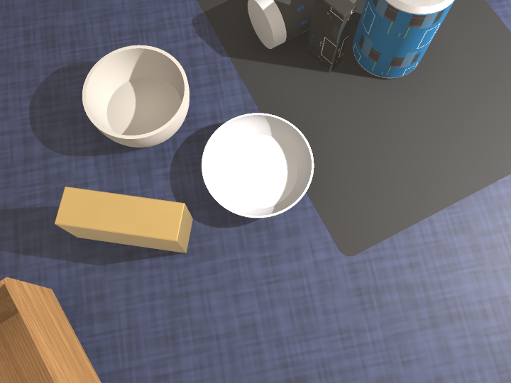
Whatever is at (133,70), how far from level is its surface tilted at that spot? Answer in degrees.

~70 deg

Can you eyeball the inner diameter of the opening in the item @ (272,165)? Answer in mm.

~102 millimetres

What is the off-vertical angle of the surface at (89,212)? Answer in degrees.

~90 deg

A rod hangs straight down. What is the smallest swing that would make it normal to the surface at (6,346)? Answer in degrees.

~0 deg

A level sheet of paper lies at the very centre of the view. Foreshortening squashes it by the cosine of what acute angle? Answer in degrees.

~18 deg

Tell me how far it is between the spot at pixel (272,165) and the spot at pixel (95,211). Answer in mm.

~171 millimetres

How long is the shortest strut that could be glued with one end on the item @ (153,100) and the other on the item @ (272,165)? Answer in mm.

~33 millimetres

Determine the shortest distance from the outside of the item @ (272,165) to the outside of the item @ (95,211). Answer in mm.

~26 millimetres

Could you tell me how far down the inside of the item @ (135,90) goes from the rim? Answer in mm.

~39 millimetres

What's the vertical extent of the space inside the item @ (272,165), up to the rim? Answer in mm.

~19 millimetres

